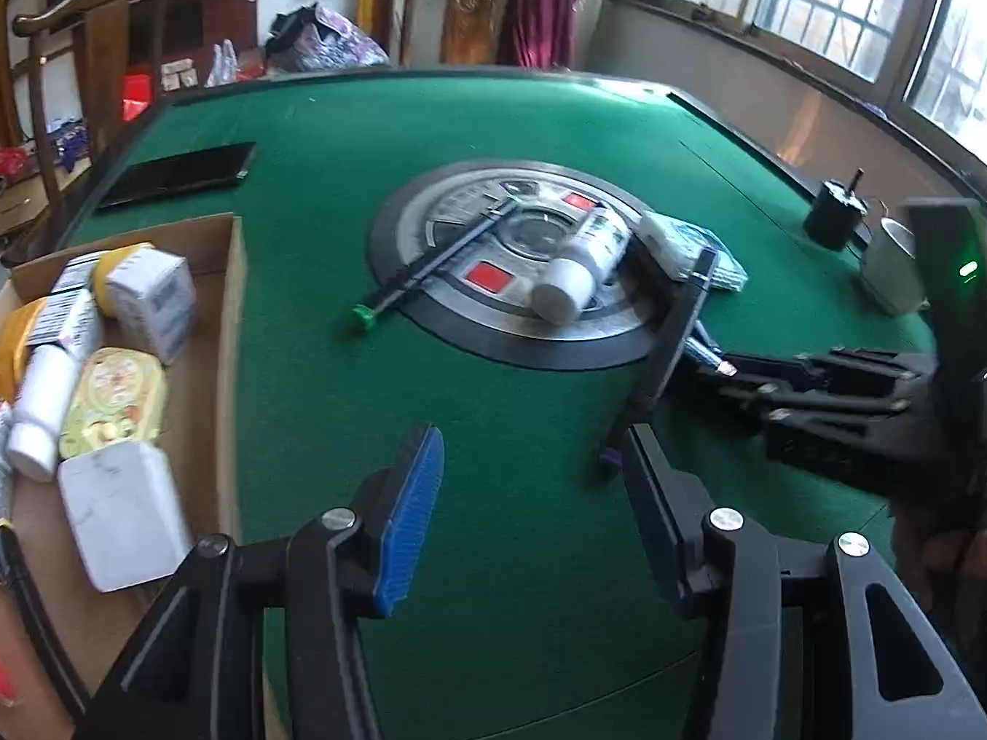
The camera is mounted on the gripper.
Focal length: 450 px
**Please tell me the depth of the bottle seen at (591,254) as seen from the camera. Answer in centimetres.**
24.0

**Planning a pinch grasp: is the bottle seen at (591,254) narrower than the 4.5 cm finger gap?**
yes

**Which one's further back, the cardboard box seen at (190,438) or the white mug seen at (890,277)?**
white mug

